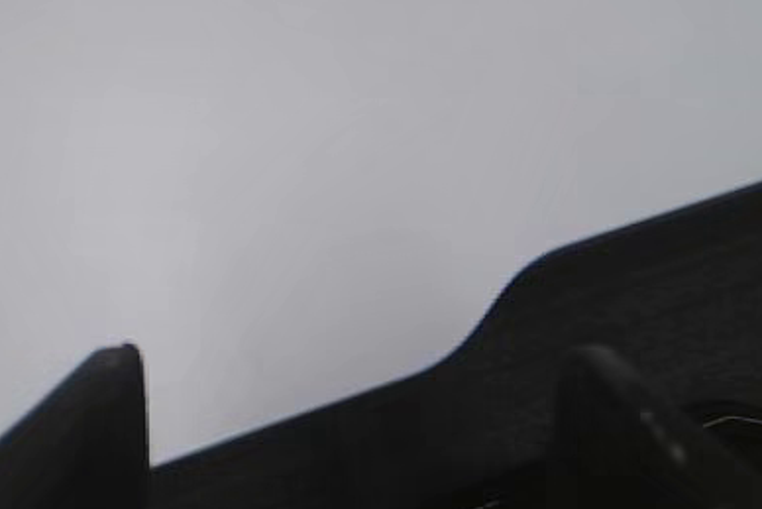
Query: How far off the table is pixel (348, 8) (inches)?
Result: 0.0
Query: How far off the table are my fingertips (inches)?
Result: 7.8
